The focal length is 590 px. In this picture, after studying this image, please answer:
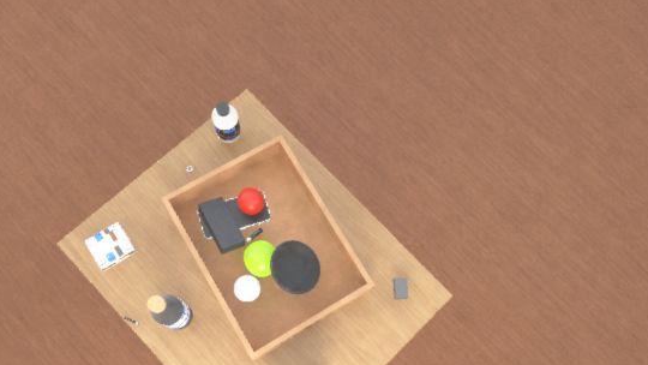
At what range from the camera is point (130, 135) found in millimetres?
2062

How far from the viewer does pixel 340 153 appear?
6.833ft

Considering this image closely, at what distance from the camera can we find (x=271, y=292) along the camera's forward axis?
1313mm

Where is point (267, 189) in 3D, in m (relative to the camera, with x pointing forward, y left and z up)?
(1.388, 0.134, -0.017)

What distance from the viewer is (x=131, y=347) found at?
184.0 cm

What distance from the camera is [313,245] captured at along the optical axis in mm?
1352

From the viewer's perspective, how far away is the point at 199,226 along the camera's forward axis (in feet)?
4.435

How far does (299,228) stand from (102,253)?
1.424 ft

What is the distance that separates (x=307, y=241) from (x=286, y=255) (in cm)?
7.9

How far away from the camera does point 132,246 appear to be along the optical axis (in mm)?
1307

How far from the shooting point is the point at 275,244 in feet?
4.422

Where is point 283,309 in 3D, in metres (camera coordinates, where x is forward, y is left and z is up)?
(1.303, 0.090, -0.282)

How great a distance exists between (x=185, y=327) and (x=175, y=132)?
3.143 ft

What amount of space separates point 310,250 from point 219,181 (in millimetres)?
267

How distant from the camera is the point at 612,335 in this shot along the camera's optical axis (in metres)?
1.930

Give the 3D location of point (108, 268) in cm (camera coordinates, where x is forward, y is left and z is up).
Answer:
(131.1, 47.6, -19.1)
